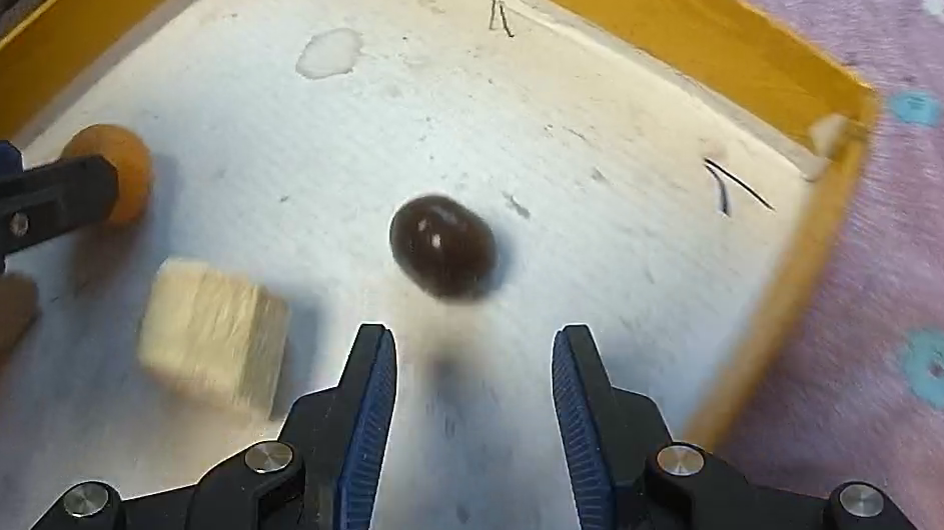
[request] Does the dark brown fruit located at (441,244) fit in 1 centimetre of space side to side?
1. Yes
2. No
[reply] 2.
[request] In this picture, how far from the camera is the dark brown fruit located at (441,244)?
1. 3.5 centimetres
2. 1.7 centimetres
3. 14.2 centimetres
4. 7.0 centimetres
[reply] 3.
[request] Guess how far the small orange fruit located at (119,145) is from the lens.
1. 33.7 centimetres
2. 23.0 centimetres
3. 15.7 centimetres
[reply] 3.
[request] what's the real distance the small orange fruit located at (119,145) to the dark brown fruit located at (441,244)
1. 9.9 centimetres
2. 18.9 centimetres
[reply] 1.
